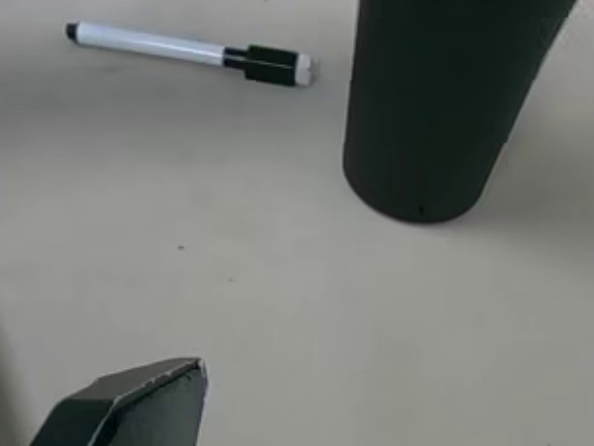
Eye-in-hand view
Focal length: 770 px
Could you tell me how far apart the spot at (90,437) and the spot at (28,257) really are?
A: 30 cm
B: 14 cm
C: 20 cm
C

Can you measure the spot at (397,243) to the spot at (137,132)?
A: 23 cm
B: 11 cm
C: 3 cm
D: 5 cm
B

quick q: the spot at (237,220) under 10 cm from the cam?
A: No
B: Yes
A

depth of the spot at (397,243)
A: 28 cm
B: 111 cm
C: 14 cm
D: 56 cm
A

Compare the depth of the spot at (90,437) and the spot at (28,257); which is closer to the camera?
A: the spot at (90,437)
B: the spot at (28,257)
A

